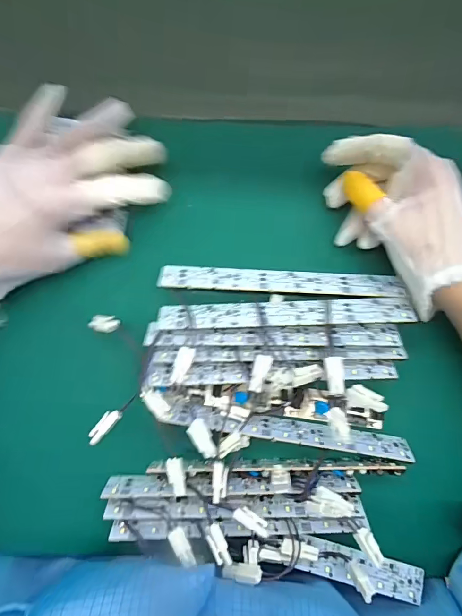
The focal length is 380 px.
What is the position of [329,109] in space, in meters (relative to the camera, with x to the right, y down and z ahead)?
(0.134, -0.271, 0.514)

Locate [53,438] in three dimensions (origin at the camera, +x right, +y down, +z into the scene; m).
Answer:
(-0.167, 0.122, 0.353)

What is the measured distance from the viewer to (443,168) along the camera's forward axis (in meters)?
0.25

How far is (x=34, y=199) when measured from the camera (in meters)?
0.27

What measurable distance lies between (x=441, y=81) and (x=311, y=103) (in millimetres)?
157

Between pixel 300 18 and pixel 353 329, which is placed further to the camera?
pixel 300 18

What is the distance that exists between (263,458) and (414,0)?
527mm

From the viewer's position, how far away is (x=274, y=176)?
1.200ft

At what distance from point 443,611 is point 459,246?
0.831 ft

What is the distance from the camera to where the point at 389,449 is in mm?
286

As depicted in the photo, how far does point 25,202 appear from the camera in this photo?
0.864ft

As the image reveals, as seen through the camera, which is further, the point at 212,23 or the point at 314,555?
the point at 212,23

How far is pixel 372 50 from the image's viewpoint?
18.54 inches

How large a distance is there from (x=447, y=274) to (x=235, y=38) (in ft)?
1.43

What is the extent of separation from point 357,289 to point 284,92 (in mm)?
364

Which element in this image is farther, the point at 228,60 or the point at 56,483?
the point at 228,60

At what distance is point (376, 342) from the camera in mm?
280

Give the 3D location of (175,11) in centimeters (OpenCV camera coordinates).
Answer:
(-7.0, -37.0, 46.9)

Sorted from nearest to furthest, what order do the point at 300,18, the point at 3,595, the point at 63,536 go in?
the point at 3,595
the point at 63,536
the point at 300,18

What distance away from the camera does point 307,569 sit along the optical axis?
28.4cm

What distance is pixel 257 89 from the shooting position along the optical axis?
0.52 m

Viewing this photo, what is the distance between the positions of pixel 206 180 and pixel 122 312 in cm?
14.8

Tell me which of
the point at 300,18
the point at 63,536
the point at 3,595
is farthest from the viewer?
the point at 300,18
